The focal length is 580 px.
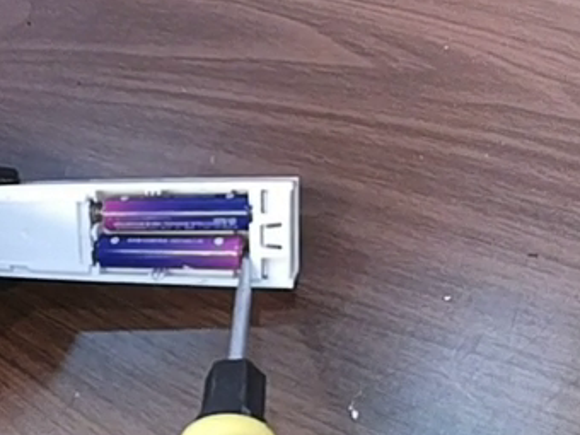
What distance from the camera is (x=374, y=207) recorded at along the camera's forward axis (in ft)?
0.596

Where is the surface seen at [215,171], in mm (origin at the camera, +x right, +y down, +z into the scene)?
(-26, -16, 199)

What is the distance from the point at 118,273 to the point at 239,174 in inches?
2.27

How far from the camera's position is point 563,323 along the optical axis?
154 mm

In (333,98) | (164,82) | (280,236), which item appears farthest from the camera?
(164,82)

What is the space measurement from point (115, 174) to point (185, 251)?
0.068 meters

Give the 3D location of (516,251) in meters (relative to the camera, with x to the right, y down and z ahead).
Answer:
(0.068, 0.010, 0.166)

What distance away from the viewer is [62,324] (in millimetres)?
185

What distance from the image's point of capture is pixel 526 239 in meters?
0.167

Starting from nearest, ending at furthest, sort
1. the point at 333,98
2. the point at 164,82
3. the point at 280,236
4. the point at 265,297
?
the point at 280,236, the point at 265,297, the point at 333,98, the point at 164,82

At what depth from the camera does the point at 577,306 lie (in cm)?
15.5

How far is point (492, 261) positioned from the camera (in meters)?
0.166

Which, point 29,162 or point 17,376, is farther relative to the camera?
point 29,162

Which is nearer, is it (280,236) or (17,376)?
(280,236)

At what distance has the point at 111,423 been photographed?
16.7 cm

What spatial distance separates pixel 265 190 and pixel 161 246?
0.107 feet

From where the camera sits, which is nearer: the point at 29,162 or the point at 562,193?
the point at 562,193

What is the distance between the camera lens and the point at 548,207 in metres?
0.170

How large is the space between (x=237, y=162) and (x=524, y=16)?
124mm

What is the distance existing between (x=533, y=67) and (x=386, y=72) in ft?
0.177

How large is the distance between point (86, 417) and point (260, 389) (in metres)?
0.087

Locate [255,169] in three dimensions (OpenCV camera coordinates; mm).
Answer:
(-12, -16, 196)

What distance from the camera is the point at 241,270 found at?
15.5 cm
